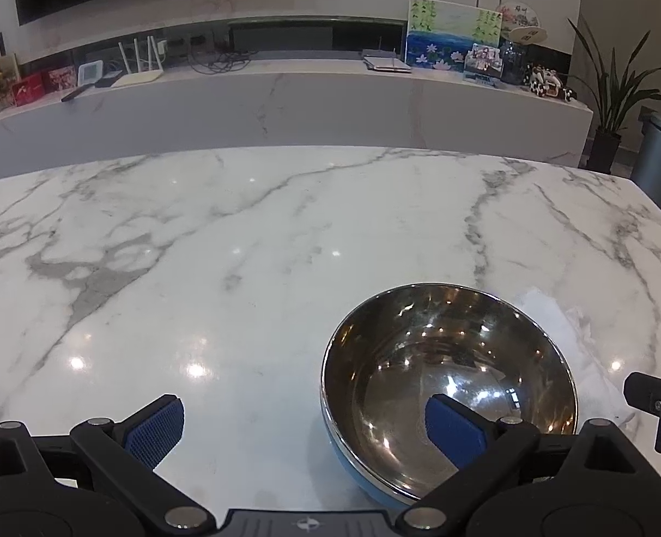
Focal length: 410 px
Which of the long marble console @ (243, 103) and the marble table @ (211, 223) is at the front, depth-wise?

The marble table.

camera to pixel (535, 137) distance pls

1402 millimetres.

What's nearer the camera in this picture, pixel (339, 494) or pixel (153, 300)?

Pixel (339, 494).

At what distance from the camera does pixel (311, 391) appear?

249 millimetres.

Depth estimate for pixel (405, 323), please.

219 millimetres.

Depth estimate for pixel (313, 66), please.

1363 millimetres.

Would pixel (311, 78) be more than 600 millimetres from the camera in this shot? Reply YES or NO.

YES.

